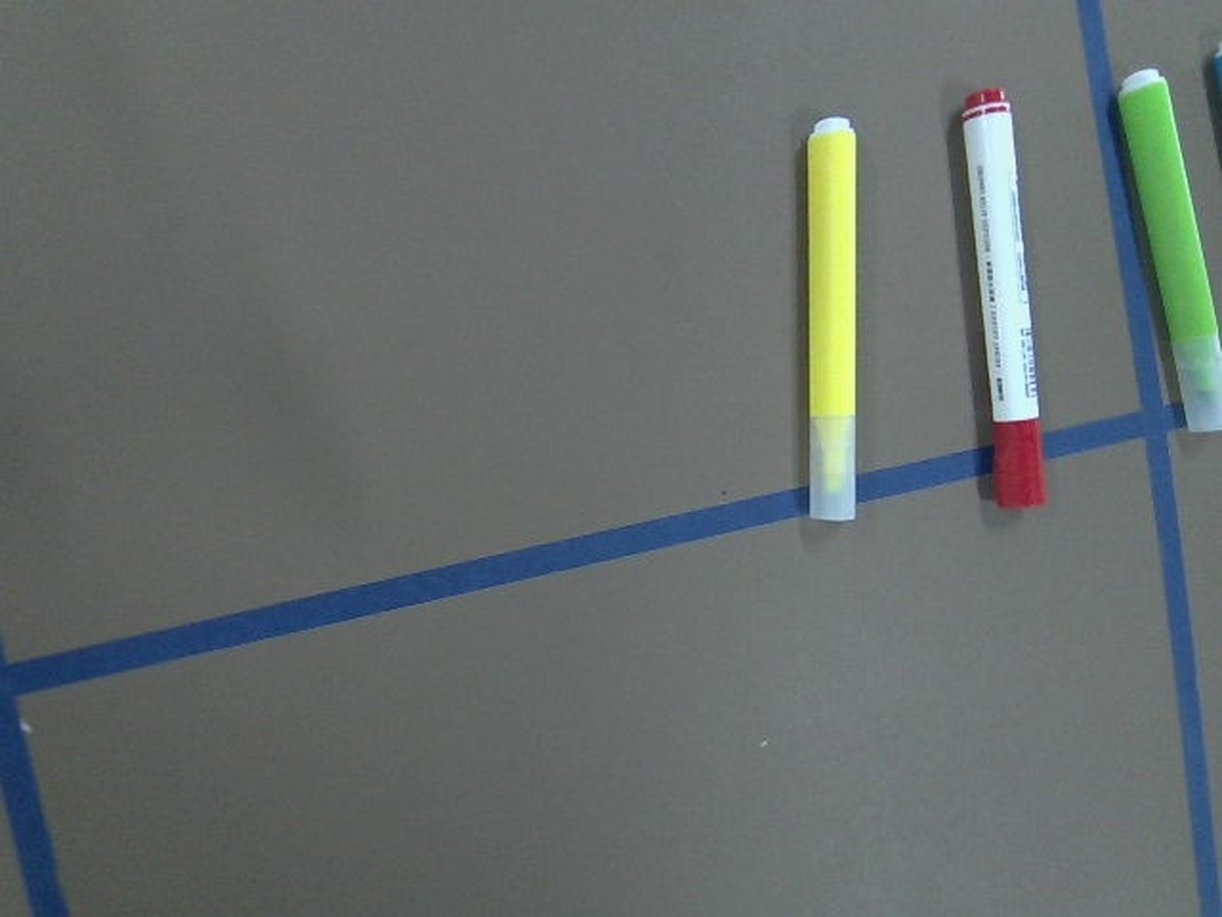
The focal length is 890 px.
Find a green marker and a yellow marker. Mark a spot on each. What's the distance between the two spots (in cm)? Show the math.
Green marker: pixel (1148, 113), depth ≈ 31.0 cm
Yellow marker: pixel (833, 142), depth ≈ 28.5 cm
Difference in the image plane ≈ 11.9 cm
Depth difference = 31.0 - 28.5 = 2.5 cm
Total distance = √(difference in the image plane² + depth difference²) = √(11.9² + 2.5²) = 12.2 cm
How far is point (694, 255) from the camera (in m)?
0.29
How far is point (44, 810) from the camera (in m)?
0.26
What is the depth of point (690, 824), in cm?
30.3
